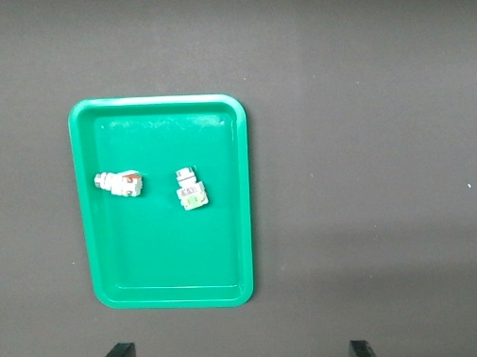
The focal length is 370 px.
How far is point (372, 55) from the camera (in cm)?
53.3
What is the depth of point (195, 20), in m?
0.527
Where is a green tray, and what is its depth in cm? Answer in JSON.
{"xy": [158, 254], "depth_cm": 61.5}
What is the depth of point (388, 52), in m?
0.531
